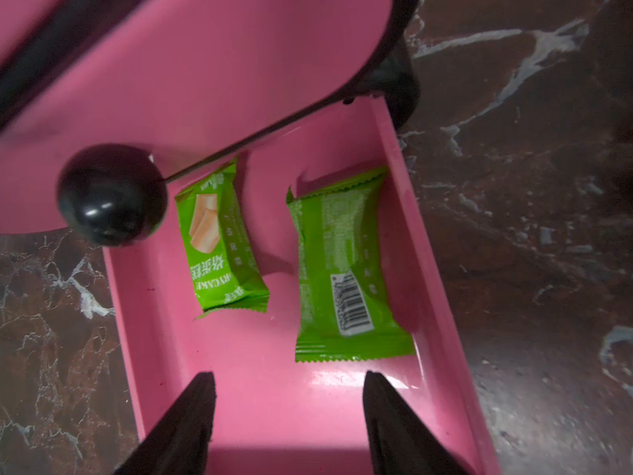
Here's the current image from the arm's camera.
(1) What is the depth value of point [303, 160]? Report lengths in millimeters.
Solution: 145 millimeters, roughly.
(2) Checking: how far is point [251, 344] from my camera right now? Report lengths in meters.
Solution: Around 0.157 meters.
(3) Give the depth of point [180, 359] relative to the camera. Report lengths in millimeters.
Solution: The depth is 169 millimeters.
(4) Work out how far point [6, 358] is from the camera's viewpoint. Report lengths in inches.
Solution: Maybe 10.3 inches.
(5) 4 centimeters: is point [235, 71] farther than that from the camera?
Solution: Yes
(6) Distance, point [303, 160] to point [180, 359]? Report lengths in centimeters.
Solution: About 14.3 centimeters apart.
